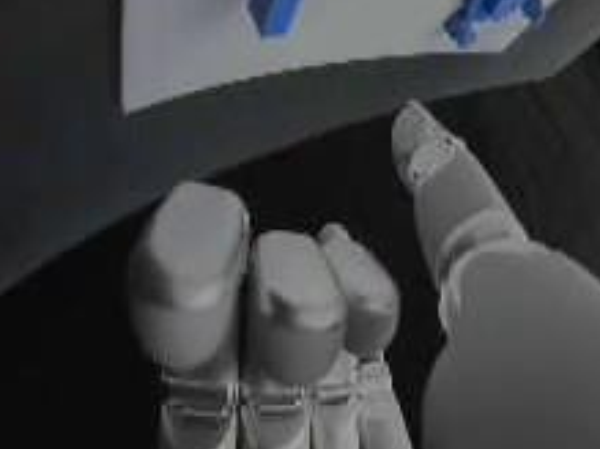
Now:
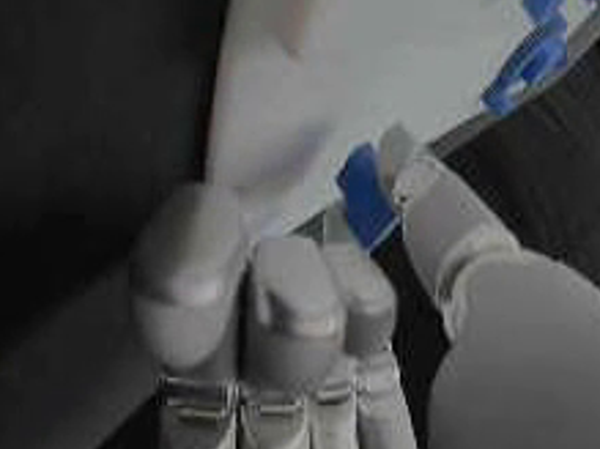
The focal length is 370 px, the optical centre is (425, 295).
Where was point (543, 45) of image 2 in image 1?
out of view
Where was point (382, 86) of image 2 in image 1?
out of view
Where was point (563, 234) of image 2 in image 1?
[546, 236]
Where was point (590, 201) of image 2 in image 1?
[579, 212]
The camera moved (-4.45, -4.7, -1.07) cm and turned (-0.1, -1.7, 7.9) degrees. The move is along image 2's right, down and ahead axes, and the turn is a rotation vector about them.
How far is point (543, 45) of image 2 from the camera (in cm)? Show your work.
Match in image 1: out of view, so can't triangulate
Depth by eye: about 22.5 cm
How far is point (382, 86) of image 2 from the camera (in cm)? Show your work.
Match in image 1: out of view, so can't triangulate
Depth by eye: about 12.9 cm
